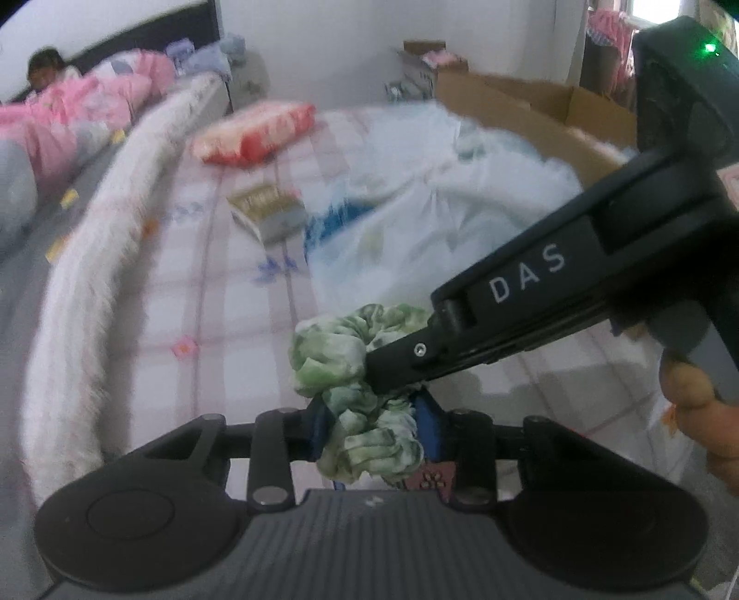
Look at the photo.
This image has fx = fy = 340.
Which has the lower depth value, the surface at (358, 34) or the surface at (348, 245)?
surface at (348, 245)

Can you see whether the surface at (127, 221) or the surface at (186, 72) is farther from the camera?
surface at (186, 72)

Depth of the surface at (457, 189) from the viewer in centimetres? Digits only.
21.5

How much is the distance from the surface at (127, 221) to the surface at (413, 166) in centimetres? Digits only.
28.5

distance camera the surface at (414, 159)
Use centimetres. Digits only.
23.9

the depth at the surface at (413, 166) in centimetres? Digits only.
23.7

The surface at (348, 245) from the surface at (186, 72), distance in centimetres? Digits only.
146.0

Say how far the surface at (457, 189) is from the surface at (358, 34). Use centimetres. Digits only.
190.9

